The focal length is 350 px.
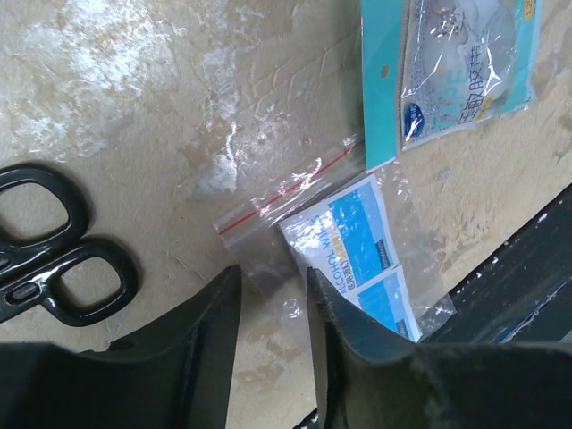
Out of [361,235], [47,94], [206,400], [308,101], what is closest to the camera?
[206,400]

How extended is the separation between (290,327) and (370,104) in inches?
4.30

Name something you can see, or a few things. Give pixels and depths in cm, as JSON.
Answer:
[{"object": "teal tape packet", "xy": [455, 62], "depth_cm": 15.2}]

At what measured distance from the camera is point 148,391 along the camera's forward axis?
0.158 feet

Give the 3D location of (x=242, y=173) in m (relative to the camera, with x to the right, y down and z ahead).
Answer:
(-0.020, -0.017, 0.139)

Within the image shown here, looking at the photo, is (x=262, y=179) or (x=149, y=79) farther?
(x=262, y=179)

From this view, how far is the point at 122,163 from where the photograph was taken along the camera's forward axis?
122 millimetres

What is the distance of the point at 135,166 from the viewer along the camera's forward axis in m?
0.124

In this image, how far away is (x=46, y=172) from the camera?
11.2 centimetres

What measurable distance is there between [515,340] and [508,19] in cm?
19.8

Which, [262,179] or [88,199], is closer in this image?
[88,199]

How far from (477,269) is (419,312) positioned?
0.046m

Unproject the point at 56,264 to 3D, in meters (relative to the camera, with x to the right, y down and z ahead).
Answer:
(-0.082, 0.017, 0.120)

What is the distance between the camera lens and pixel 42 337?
0.425 ft

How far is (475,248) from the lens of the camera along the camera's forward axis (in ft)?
0.673

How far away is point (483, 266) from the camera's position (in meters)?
0.210

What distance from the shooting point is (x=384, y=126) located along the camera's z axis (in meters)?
0.150
